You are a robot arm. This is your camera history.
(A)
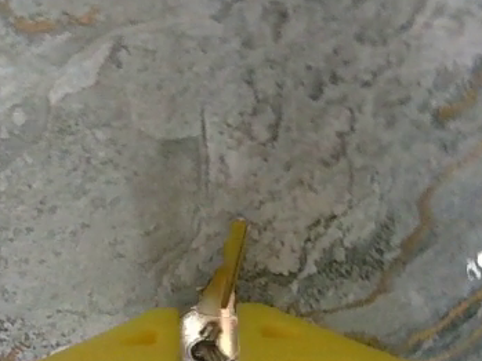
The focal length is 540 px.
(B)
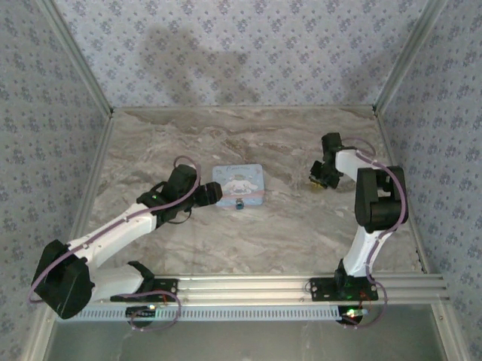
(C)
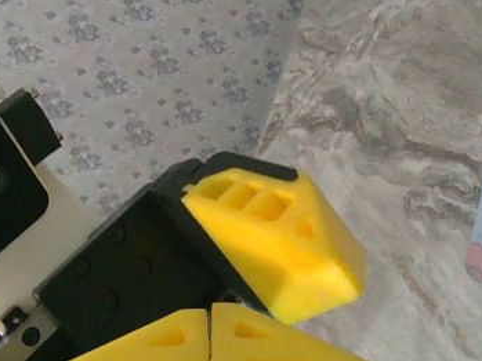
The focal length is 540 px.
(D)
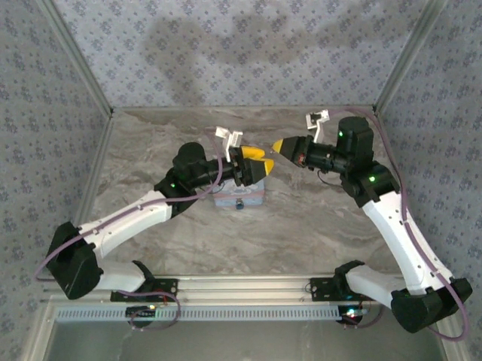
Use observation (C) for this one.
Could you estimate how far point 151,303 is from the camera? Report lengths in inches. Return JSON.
{"result_in": 7.4}
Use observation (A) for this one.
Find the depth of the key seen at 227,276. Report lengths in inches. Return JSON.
{"result_in": 3.7}
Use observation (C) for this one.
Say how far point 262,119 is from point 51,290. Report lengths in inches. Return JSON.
{"result_in": 29.5}
